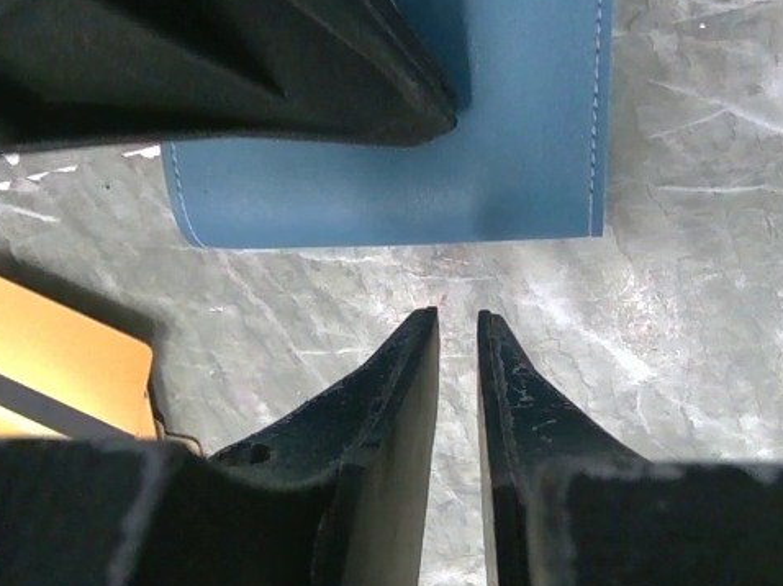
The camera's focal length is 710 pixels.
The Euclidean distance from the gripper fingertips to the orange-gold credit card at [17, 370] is 15.7 cm.
